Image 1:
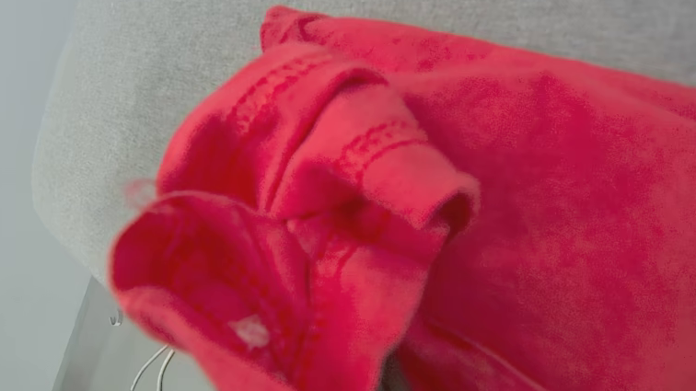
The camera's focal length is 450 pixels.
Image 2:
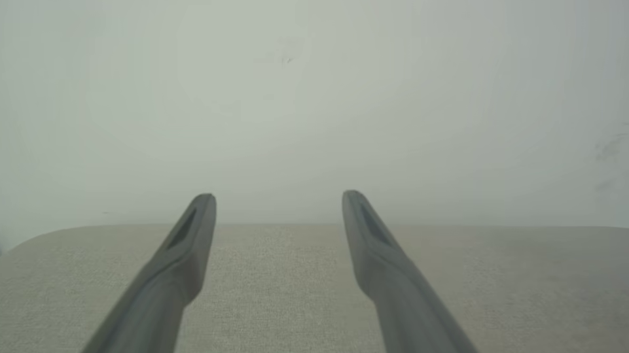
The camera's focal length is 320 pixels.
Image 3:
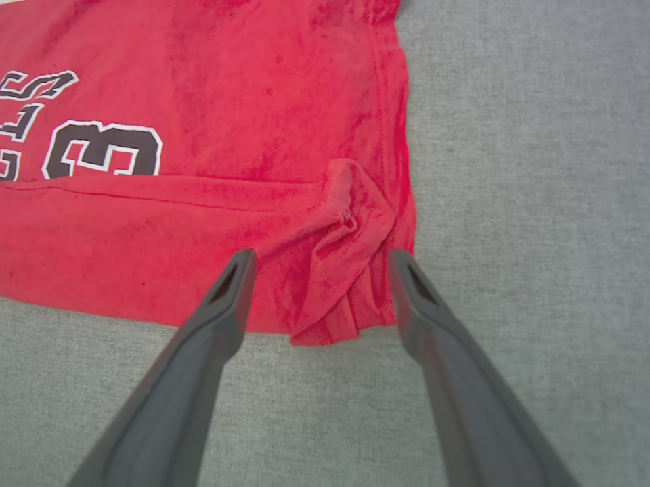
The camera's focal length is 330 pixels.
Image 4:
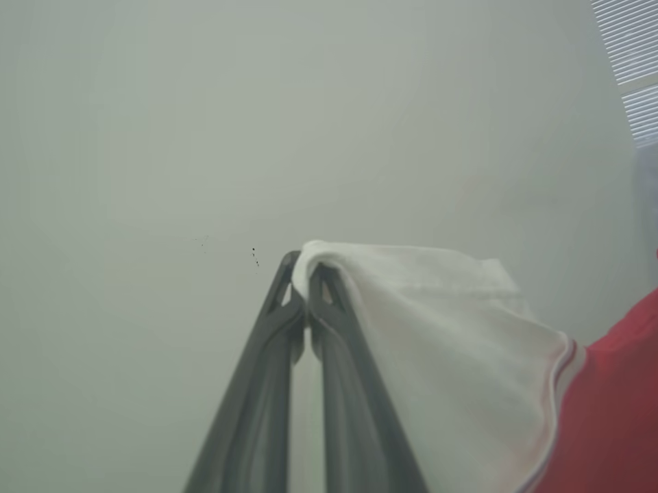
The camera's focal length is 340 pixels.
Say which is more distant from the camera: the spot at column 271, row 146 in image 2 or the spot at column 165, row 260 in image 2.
spot at column 271, row 146 in image 2

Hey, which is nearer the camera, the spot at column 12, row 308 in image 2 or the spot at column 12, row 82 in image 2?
spot at column 12, row 308 in image 2

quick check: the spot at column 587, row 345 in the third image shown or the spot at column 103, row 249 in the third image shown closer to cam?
spot at column 587, row 345 in the third image shown

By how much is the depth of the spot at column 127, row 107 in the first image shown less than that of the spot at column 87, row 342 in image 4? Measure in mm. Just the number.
171

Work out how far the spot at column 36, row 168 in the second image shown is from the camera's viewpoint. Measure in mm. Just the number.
612

